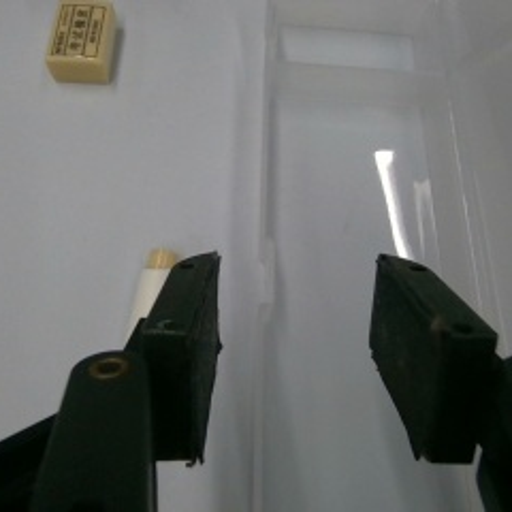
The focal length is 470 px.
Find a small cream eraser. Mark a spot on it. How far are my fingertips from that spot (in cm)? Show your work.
Where the fingertips would meet: pixel (287, 282), depth ≈ 11.2 cm
Small cream eraser: pixel (80, 48), depth ≈ 18.3 cm
Ahead = object depth - fingertip depth = 18.3 - 11.2 = 7.1 cm
Right of the fingertips ≈ -7.7 cm
Down from the fingertips ≈ -8.9 cm
Total distance = √(ahead² + right² + down²) = √(7.1² + (-7.7)² + (-8.9)²) = 13.7 cm
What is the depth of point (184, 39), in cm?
20.4
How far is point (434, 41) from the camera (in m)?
0.21
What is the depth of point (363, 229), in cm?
17.6
